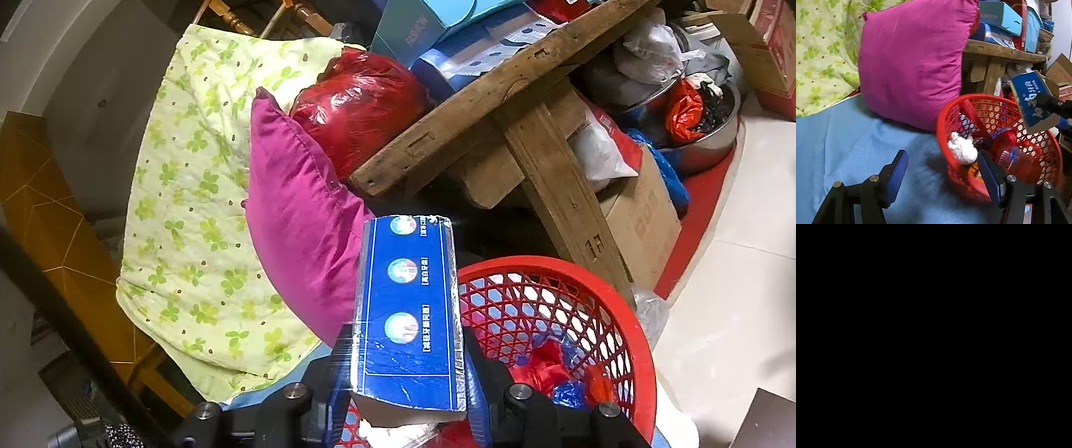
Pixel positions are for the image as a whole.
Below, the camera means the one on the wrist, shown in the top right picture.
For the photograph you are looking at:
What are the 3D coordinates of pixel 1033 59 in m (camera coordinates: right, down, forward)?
(0.675, -0.377, 0.676)

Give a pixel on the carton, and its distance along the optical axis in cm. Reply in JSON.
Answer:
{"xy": [1034, 101], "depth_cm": 14.4}

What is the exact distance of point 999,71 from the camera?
1.696 feet

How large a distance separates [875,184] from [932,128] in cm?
28.1

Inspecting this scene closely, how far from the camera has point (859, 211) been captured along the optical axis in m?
0.173

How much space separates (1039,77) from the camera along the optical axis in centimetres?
14.8

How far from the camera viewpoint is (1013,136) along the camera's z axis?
0.217m

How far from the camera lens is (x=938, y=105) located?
0.292 m

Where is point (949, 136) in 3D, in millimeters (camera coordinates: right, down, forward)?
(25, 41, 218)

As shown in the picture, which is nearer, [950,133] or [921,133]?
[950,133]

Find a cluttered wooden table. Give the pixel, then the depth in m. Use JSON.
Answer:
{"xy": [1002, 51], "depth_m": 0.410}

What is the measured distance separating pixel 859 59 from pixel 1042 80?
449mm

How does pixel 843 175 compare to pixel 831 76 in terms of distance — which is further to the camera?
pixel 831 76

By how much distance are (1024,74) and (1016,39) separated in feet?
1.784

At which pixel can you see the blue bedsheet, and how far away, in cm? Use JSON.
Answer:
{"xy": [833, 142], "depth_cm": 32.1}

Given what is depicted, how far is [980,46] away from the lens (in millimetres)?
333

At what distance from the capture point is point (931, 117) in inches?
12.33

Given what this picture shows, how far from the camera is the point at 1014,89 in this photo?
6.94 inches

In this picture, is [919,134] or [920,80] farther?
[919,134]
